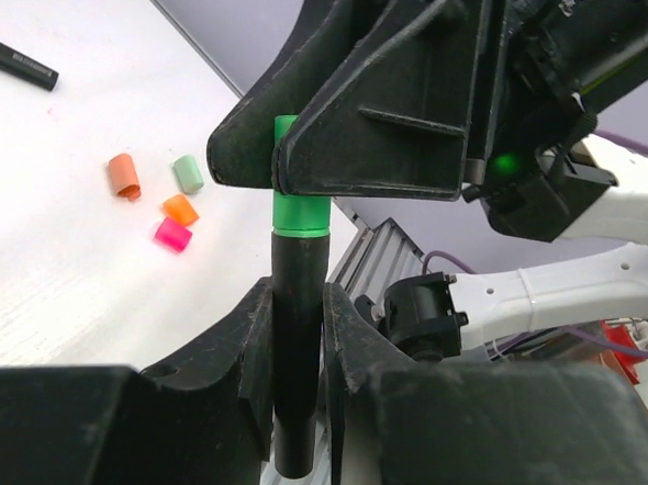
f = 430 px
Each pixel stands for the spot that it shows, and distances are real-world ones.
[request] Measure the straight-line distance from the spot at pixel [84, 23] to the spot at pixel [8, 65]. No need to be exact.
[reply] 15cm.
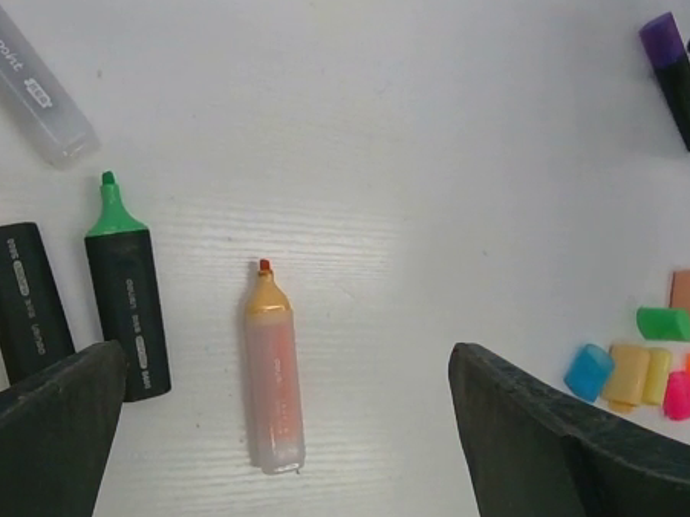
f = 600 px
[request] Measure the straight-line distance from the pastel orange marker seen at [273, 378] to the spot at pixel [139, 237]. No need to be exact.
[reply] 9cm.
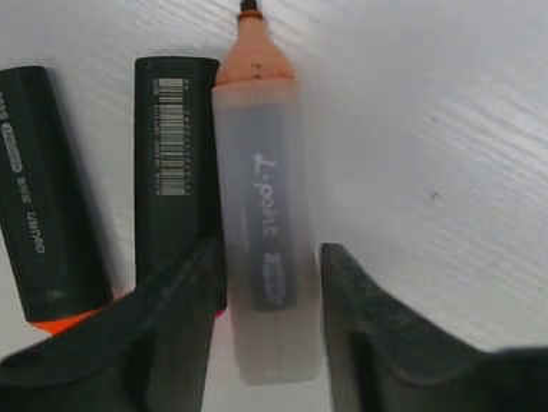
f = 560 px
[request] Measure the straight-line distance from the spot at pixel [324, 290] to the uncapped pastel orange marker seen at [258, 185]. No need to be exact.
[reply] 3cm.
